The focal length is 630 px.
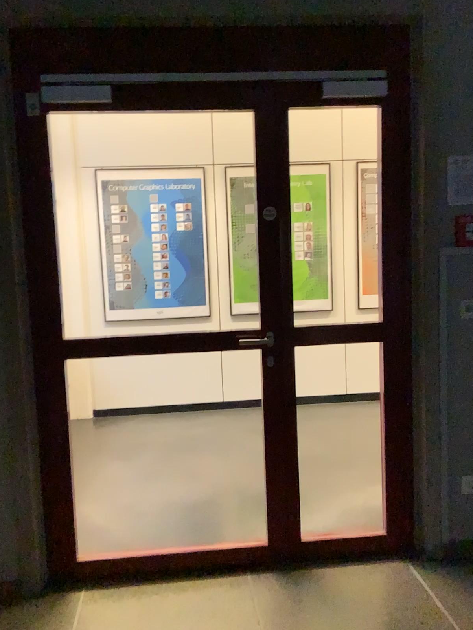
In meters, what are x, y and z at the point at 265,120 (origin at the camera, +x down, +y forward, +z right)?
(-0.83, 2.65, 0.13)

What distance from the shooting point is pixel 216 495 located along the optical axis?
12.1 feet

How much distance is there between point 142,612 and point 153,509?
3.10ft

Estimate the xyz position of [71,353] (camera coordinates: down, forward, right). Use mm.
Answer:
(166, 2693, -710)

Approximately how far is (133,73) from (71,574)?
217 centimetres

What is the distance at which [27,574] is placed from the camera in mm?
2729

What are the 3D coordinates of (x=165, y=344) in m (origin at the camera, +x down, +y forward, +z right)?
(0.13, 2.78, -0.31)

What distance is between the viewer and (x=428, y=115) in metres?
2.67

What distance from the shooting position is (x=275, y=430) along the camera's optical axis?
9.30 ft

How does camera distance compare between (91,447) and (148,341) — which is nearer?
(148,341)

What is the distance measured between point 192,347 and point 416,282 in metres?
1.03

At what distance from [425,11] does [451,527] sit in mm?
2300

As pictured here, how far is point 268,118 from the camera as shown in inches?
104

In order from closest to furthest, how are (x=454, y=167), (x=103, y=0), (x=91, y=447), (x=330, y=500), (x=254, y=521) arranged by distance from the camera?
(x=103, y=0) → (x=454, y=167) → (x=254, y=521) → (x=330, y=500) → (x=91, y=447)

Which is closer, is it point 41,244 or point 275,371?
point 41,244

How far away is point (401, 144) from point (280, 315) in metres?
0.91

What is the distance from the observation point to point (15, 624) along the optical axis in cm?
251

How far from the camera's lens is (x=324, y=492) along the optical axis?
371 cm

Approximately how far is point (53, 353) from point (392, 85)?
6.10 feet

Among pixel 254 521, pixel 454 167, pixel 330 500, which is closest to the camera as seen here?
pixel 454 167

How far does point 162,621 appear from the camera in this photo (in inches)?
98.3

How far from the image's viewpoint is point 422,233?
2.74m

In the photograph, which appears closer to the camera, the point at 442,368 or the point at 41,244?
the point at 41,244
